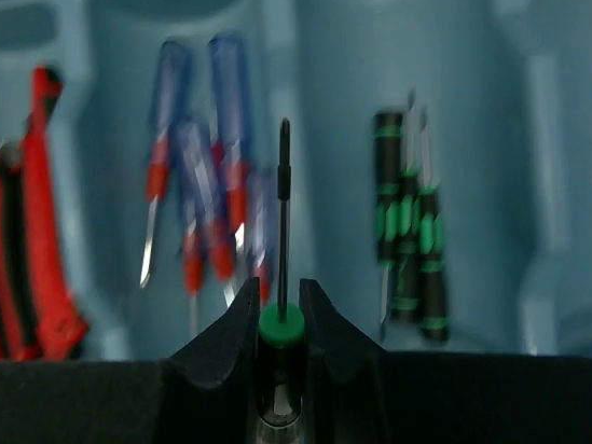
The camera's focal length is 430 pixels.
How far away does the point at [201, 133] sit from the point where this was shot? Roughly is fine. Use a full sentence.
The camera sees the point at [201, 133] at a depth of 27 cm.
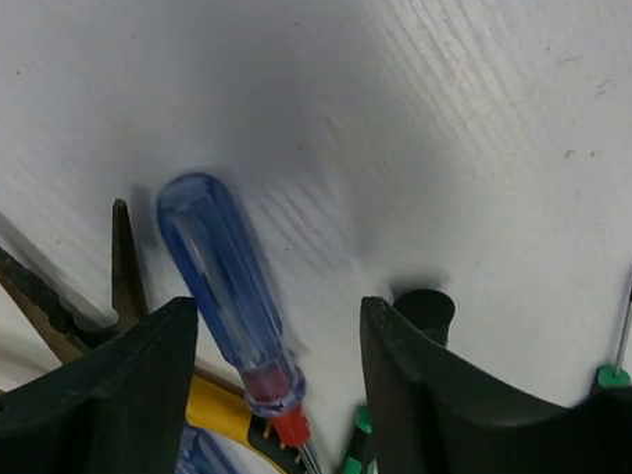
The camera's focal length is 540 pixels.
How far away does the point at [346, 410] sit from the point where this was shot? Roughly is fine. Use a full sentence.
The camera sees the point at [346, 410] at a depth of 20 cm.
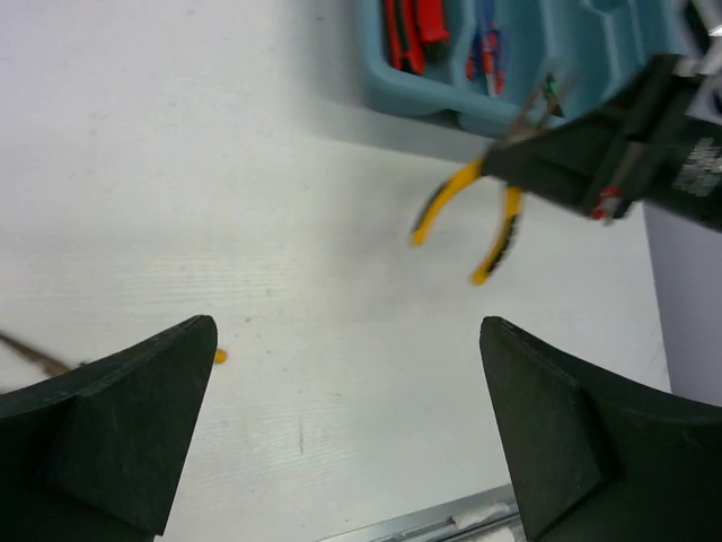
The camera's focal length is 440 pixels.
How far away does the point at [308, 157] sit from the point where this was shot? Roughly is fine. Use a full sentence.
The camera sees the point at [308, 157] at a depth of 41 cm.
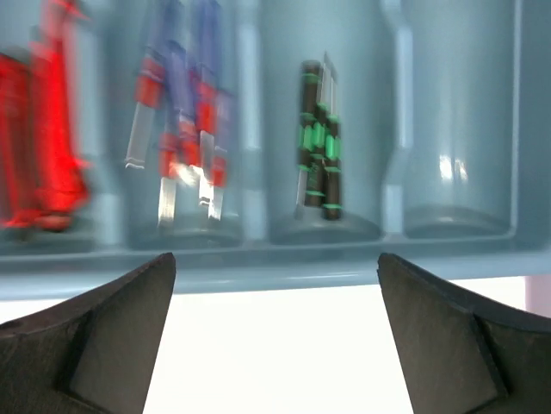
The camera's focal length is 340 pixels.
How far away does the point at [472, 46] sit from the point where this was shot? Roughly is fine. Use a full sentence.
The camera sees the point at [472, 46] at a depth of 33 cm.
